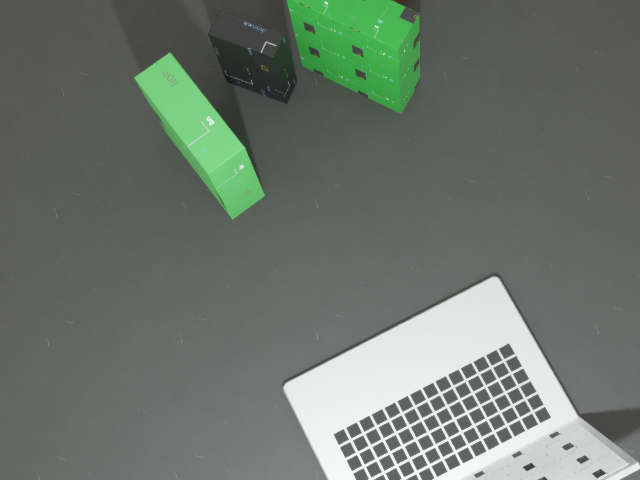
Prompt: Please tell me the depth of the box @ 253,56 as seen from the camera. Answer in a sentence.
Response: The depth is 5.1 feet.

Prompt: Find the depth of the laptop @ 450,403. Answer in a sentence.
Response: The depth is 5.0 feet.

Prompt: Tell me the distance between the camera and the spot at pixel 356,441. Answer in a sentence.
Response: Its depth is about 5.0 feet.

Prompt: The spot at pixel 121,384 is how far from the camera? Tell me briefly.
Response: About 5.2 feet from the camera.

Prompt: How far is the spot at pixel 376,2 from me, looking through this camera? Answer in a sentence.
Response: The camera is 4.8 feet from the spot at pixel 376,2.

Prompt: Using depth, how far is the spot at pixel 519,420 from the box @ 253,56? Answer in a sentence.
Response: That's roughly 2.0 feet.

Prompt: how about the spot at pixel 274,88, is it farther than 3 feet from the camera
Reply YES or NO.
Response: YES

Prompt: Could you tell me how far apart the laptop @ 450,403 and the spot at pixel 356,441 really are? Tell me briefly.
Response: About 0.4 feet apart.

